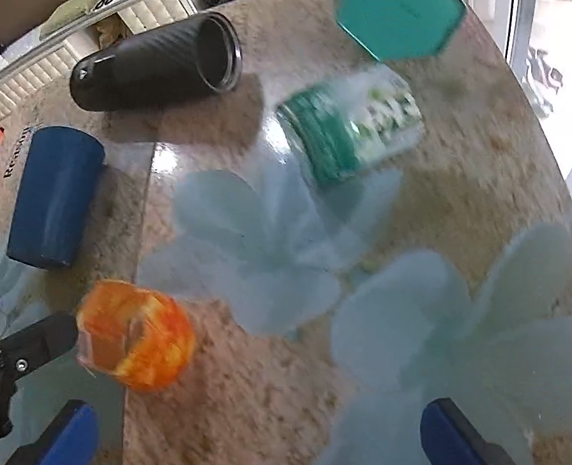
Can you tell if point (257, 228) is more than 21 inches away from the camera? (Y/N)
N
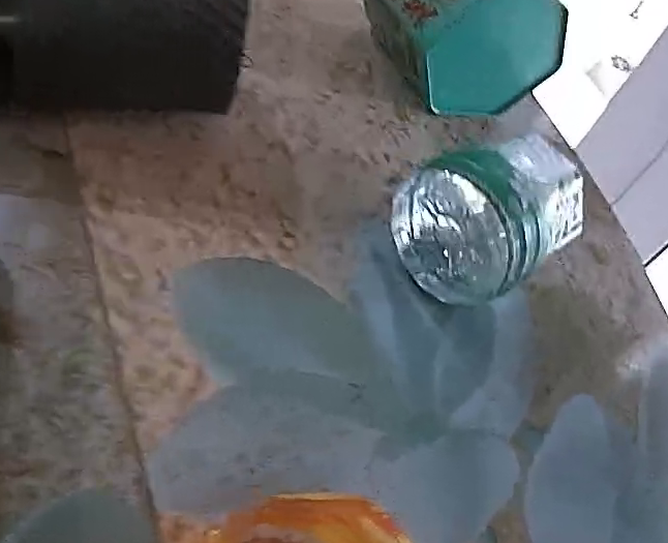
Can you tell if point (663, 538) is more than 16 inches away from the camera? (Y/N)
N
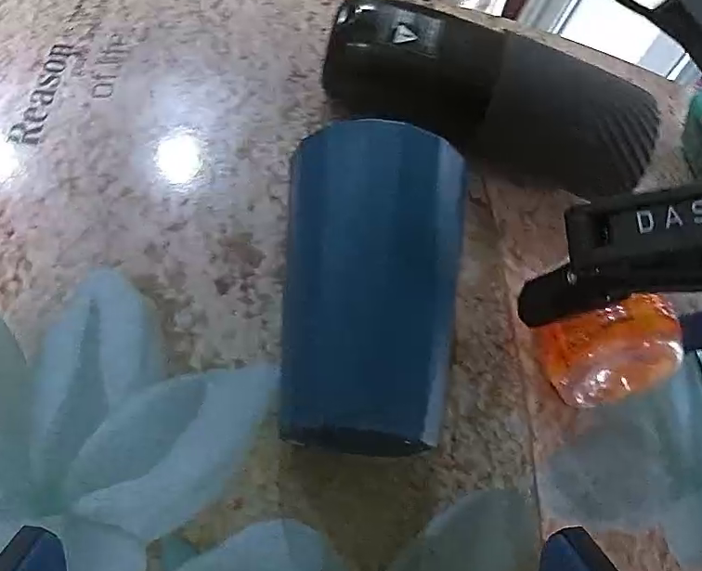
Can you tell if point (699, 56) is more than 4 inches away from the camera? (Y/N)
Y
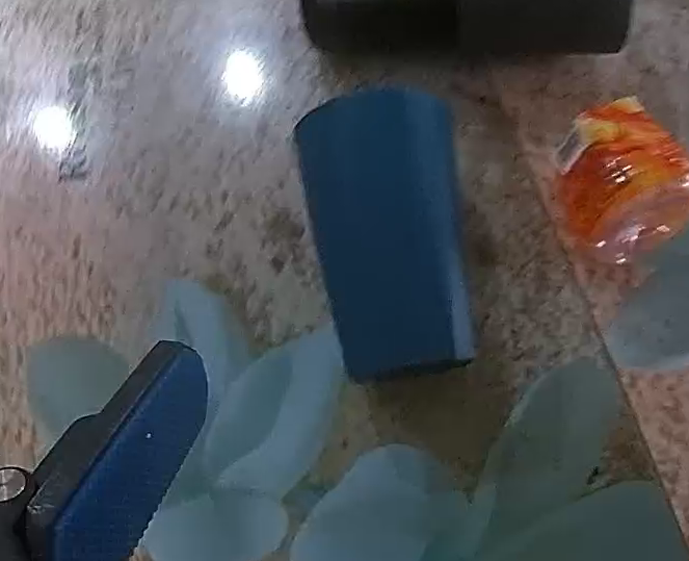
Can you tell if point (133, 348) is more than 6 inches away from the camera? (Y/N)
Y
